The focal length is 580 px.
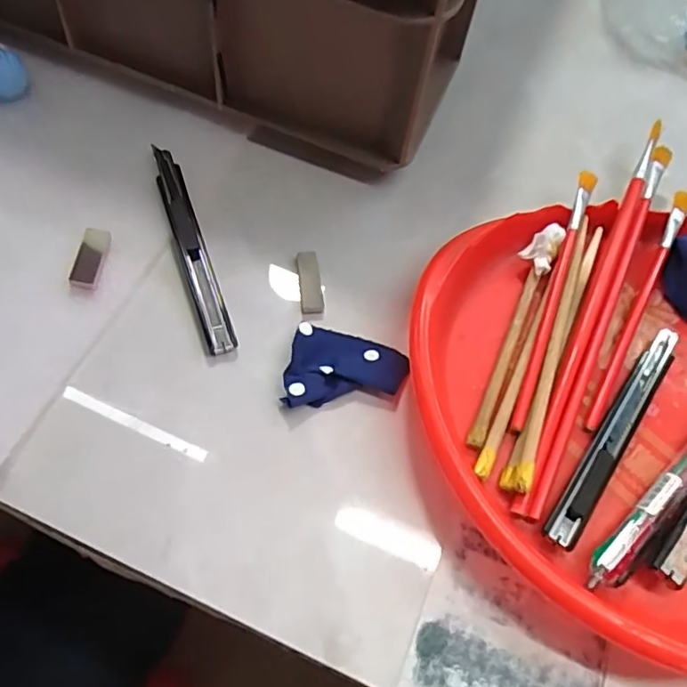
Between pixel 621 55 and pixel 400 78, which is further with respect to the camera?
pixel 621 55

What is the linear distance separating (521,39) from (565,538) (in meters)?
0.381

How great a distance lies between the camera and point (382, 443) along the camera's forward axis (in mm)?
291

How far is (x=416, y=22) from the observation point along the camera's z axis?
0.270m

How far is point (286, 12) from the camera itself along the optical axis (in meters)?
0.301

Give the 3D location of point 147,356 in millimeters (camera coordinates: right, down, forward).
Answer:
(-100, 7, 298)

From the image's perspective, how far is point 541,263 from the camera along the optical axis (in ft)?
1.068

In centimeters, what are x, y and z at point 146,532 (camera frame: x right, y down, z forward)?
(-8.8, 8.5, 26.1)

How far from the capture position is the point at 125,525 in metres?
0.262

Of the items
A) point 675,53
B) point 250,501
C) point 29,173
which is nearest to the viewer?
point 250,501

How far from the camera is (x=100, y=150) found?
36.0 cm

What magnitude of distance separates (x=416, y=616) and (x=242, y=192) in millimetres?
256

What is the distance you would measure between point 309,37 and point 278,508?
0.796ft

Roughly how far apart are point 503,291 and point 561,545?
0.453 feet

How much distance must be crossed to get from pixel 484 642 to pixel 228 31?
1.126 feet

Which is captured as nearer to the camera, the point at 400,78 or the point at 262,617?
the point at 262,617

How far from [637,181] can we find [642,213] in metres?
0.022

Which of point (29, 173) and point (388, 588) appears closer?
point (388, 588)

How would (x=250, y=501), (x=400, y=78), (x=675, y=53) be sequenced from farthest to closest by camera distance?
(x=675, y=53) → (x=400, y=78) → (x=250, y=501)

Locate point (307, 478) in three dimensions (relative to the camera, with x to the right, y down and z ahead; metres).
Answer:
(-0.017, 0.064, 0.278)

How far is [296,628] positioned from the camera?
248 millimetres

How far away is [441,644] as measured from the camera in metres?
0.249

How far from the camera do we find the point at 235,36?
0.337 metres
